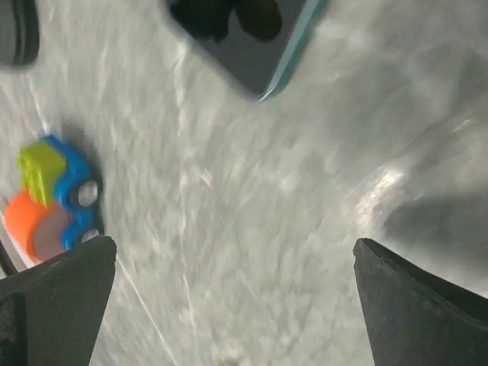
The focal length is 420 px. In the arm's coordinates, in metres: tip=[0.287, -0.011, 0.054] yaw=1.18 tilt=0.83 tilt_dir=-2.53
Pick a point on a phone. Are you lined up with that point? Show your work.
Phone: at (245, 8)
Going straight down, the gripper lands at: (302, 203)
Error right in the picture ≈ -0.026 m
Error up in the picture ≈ 0.076 m
Picture right, in the arm's axes = (cos(yaw), sin(yaw)) = (cos(1.18), sin(1.18)) = (0.381, 0.925)
Picture up, in the arm's axes = (-sin(yaw), cos(yaw)) = (-0.925, 0.381)
Move = error right × picture right + error up × picture up = -0.026 × (0.381, 0.925) + 0.076 × (-0.925, 0.381) = (-0.080, 0.005) m
New position = tip + move = (0.287, -0.011) + (-0.080, 0.005) = (0.207, -0.006) m
Length of the move = √((-0.080)² + 0.005²) = 0.080 m
Lined up (within 0.02 m)? 0.080 ≥ 0.02, so no
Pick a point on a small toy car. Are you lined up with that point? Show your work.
Small toy car: at (51, 215)
Going straight down, the gripper lands at: (302, 203)
Error right in the picture ≈ -0.187 m
Error up in the picture ≈ -0.062 m
Picture right, in the arm's axes = (cos(yaw), sin(yaw)) = (cos(1.18), sin(1.18)) = (0.381, 0.925)
Picture up, in the arm's axes = (-sin(yaw), cos(yaw)) = (-0.925, 0.381)
Move = error right × picture right + error up × picture up = -0.187 × (0.381, 0.925) + (-0.062) × (-0.925, 0.381) = (-0.014, -0.197) m
New position = tip + move = (0.287, -0.011) + (-0.014, -0.197) = (0.273, -0.208) m
Length of the move = √((-0.014)² + (-0.197)²) = 0.197 m
Lined up (within 0.02 m)? 0.197 ≥ 0.02, so no
